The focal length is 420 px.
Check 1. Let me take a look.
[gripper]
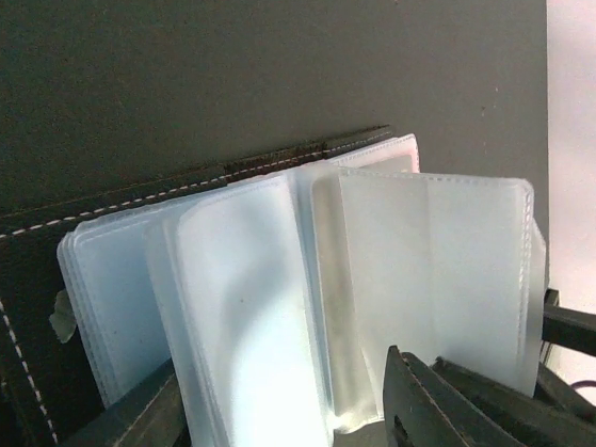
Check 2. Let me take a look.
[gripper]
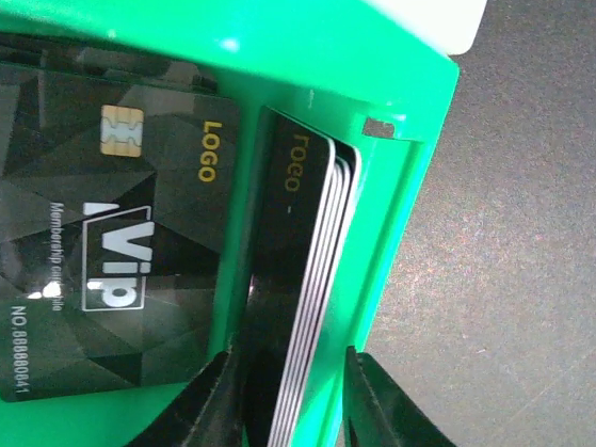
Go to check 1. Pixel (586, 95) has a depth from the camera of 47.3cm.
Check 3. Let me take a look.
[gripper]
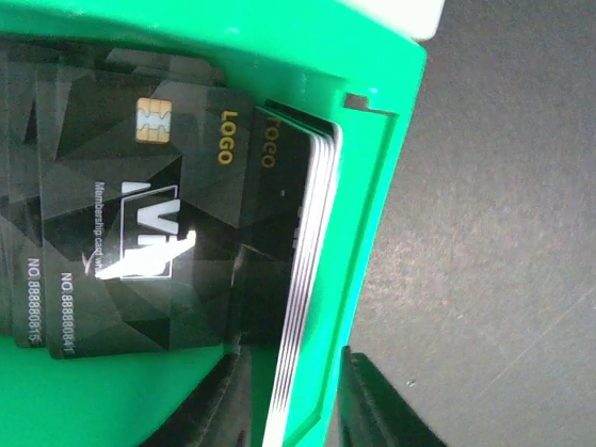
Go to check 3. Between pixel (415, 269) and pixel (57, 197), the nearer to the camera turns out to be pixel (57, 197).
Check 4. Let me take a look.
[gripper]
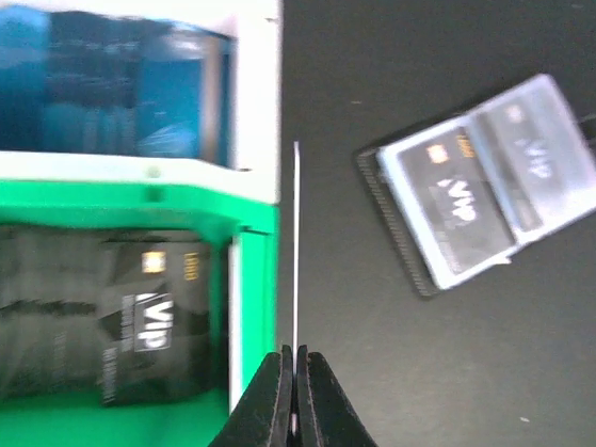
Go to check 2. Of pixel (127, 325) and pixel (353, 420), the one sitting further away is pixel (127, 325).
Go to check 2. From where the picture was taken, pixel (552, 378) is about 15.3cm away.
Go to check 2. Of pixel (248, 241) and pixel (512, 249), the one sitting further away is pixel (512, 249).
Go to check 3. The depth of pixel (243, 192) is 11.7cm.
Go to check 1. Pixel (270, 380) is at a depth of 10.9cm.
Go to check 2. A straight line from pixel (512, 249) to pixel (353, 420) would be 8.3cm long.
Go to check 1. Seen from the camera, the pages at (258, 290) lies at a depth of 10.6cm.
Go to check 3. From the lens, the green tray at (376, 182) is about 9.8cm away.
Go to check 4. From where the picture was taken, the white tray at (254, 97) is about 22.5cm away.
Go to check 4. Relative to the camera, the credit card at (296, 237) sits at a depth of 25.8cm.
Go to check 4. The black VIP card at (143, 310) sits 22.1cm from the camera.
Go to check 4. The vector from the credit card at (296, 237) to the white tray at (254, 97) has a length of 8.6cm.
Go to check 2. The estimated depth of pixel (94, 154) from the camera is 8.6cm.
